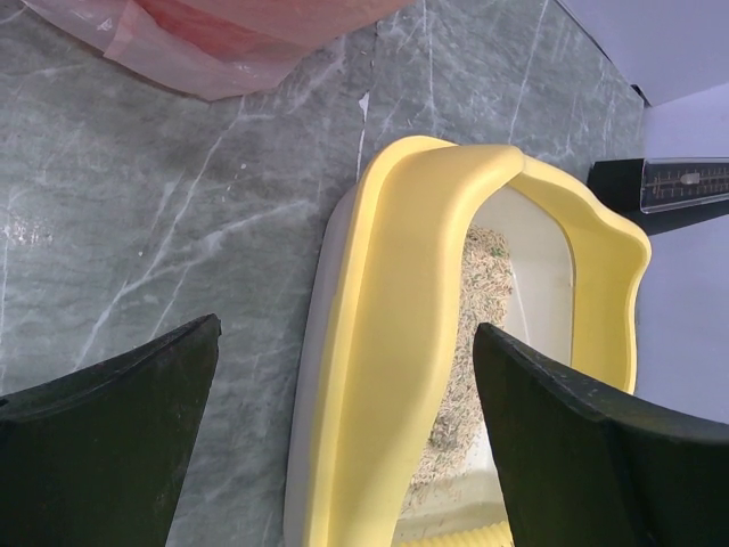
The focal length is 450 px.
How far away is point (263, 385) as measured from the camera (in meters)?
0.323

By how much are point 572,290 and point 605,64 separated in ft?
1.571

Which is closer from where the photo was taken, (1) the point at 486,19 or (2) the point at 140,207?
(2) the point at 140,207

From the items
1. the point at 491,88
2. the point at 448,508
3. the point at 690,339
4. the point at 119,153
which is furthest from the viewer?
the point at 690,339

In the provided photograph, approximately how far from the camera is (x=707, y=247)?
27.90 inches

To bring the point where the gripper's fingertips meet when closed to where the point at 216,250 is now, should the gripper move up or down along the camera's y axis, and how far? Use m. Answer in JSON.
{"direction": "up", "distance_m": 0.036}

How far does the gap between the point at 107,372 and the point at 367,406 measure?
174 millimetres

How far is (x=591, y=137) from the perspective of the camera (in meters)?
0.659

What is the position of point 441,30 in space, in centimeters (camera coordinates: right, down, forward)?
(8.2, -25.8, 46.4)

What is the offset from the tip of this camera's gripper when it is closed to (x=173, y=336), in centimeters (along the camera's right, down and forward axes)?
(-4.6, -0.1, -2.7)

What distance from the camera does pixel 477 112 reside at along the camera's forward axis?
0.494 m

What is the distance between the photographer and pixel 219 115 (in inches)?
12.33

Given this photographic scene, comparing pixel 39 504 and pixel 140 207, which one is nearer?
pixel 39 504

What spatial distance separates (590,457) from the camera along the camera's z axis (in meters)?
0.072

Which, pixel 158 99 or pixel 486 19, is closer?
pixel 158 99

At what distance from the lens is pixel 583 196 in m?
0.322

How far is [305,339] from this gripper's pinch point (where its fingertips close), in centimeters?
18.5

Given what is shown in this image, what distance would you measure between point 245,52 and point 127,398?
24.2 centimetres

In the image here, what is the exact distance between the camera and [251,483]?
0.313 metres

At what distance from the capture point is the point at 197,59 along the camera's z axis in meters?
0.261

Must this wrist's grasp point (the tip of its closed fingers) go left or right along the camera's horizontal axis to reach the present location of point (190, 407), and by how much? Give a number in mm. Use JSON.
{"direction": "left", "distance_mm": 43}

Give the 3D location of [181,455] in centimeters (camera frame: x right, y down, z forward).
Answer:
(-4.9, 4.9, 12.0)

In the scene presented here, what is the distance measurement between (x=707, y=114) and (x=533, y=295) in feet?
1.906

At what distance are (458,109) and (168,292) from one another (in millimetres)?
349

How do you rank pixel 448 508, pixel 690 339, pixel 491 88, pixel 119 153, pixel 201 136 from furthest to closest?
pixel 690 339 > pixel 491 88 > pixel 448 508 > pixel 201 136 > pixel 119 153

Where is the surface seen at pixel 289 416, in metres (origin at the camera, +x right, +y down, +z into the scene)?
(-0.055, 0.105, 0.335)

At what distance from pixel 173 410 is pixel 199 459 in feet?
0.678
